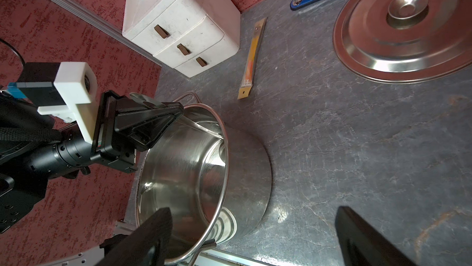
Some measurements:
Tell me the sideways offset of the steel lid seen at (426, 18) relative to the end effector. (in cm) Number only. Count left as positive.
-31.0
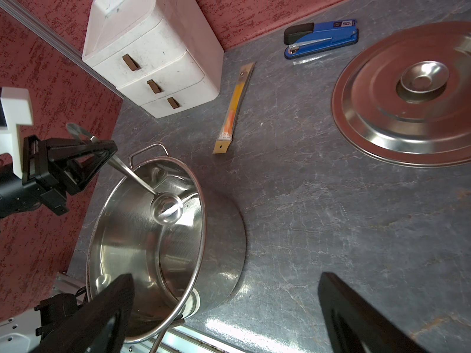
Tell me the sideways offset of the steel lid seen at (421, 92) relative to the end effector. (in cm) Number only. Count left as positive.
-31.4
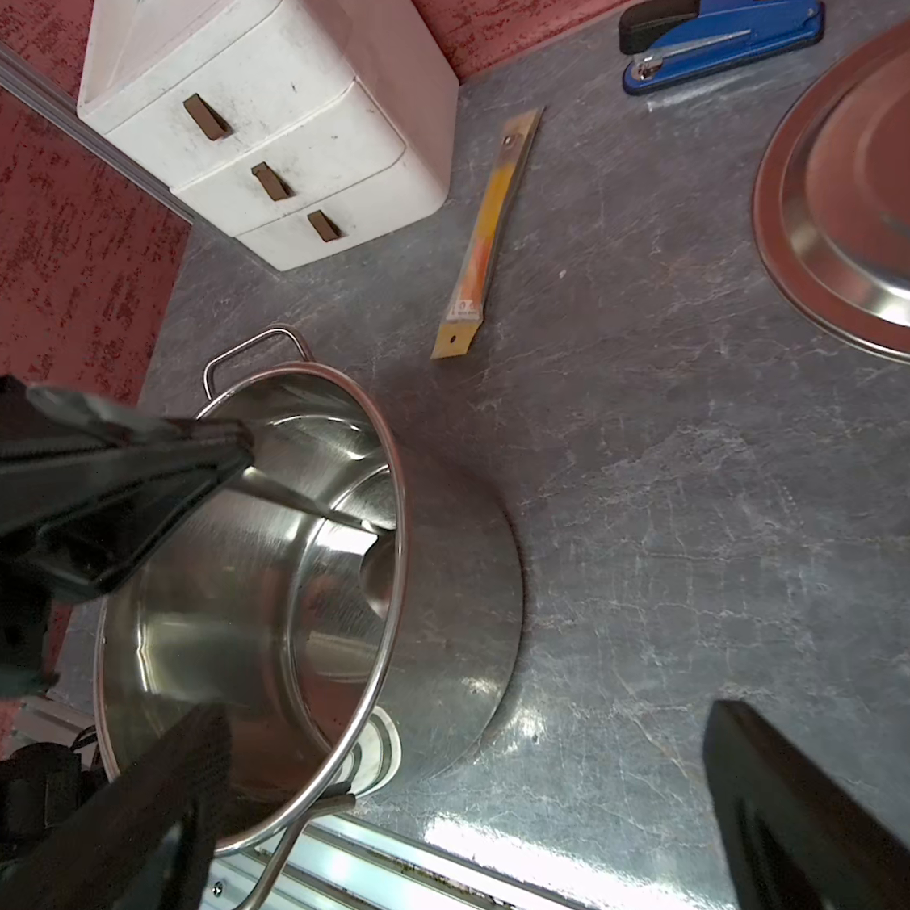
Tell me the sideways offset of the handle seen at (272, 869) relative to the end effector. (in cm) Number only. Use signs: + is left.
8.7
